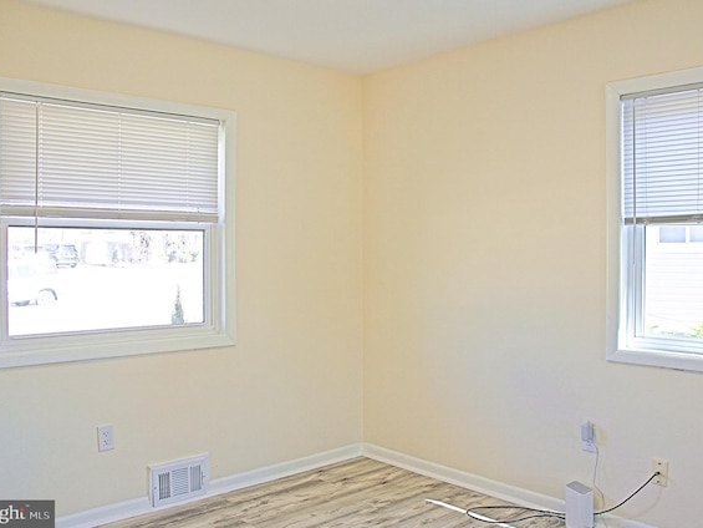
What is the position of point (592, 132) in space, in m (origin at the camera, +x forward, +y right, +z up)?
(3.16, 1.17, 0.64)

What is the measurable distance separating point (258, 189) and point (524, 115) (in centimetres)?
156

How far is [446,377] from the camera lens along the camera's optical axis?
3886mm

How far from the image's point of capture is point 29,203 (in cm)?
315

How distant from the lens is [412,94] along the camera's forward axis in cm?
405

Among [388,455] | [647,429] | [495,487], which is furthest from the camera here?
[388,455]

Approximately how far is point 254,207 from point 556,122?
1743 millimetres

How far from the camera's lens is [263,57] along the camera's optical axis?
12.7 ft

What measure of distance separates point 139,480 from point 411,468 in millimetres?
1593

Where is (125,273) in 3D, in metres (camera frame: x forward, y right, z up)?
(3.50, -1.19, -0.05)

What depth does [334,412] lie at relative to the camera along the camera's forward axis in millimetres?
4270

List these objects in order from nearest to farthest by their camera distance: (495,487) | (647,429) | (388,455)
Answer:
(647,429) → (495,487) → (388,455)

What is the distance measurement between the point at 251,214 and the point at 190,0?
124cm

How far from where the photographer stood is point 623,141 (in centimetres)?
308

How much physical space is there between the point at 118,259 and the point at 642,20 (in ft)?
9.21

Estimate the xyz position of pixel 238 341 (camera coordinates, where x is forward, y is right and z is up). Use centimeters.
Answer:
(380, -65, -45)

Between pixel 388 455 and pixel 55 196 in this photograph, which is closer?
pixel 55 196

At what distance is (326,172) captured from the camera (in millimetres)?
4220

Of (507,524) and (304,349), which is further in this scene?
(304,349)

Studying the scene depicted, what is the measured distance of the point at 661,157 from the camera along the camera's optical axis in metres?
2.98

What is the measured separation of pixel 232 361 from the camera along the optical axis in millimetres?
3779

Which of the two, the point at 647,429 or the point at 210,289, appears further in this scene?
the point at 210,289

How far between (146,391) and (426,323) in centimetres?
165
